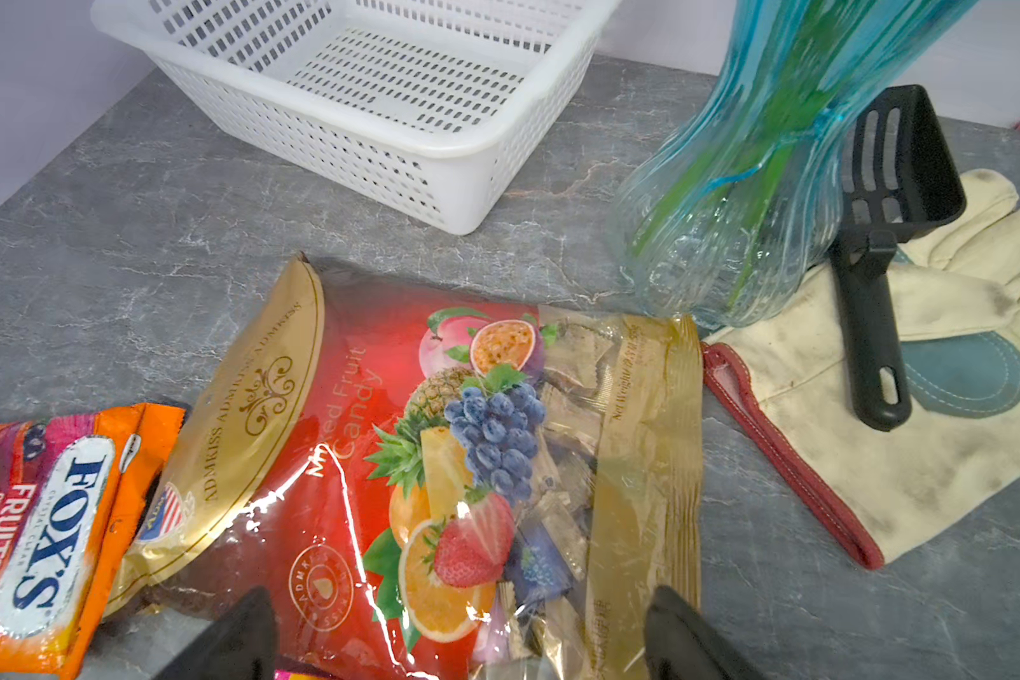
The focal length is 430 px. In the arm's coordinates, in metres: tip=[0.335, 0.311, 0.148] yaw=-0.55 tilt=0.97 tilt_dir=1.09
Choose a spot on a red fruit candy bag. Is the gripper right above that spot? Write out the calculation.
Red fruit candy bag: pixel (358, 464)
Where the gripper would land: (477, 623)
Error right in the image ≈ -0.051 m
Error up in the image ≈ 0.057 m
Image right, in the arm's axes = (cos(yaw), sin(yaw)) = (cos(-0.55), sin(-0.55)) = (0.853, -0.523)
Image up, in the arm's axes = (-sin(yaw), cos(yaw)) = (0.523, 0.853)
Move = error right × image right + error up × image up = -0.051 × (0.853, -0.523) + 0.057 × (0.523, 0.853) = (-0.014, 0.075) m
Target = tip + move = (0.335, 0.311) + (-0.014, 0.075) = (0.321, 0.386) m
Length of the move = √((-0.014)² + 0.075²) = 0.076 m
Lined up (within 0.02 m)? 0.076 ≥ 0.02, so no
